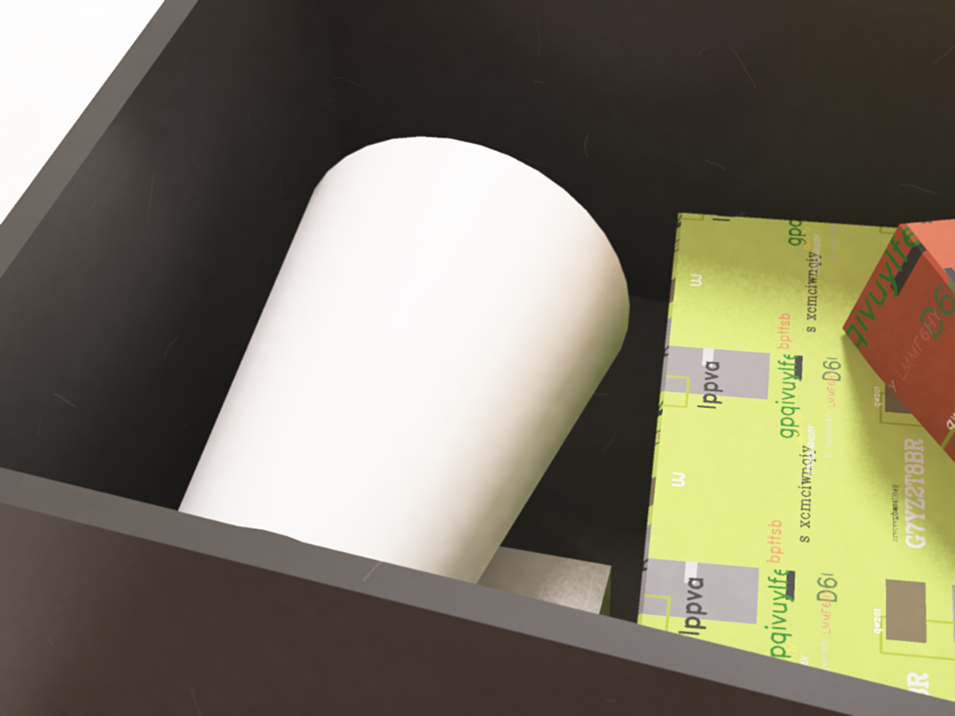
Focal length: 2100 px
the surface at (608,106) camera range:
486 mm
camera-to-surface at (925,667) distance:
356 mm
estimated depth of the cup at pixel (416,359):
389 mm
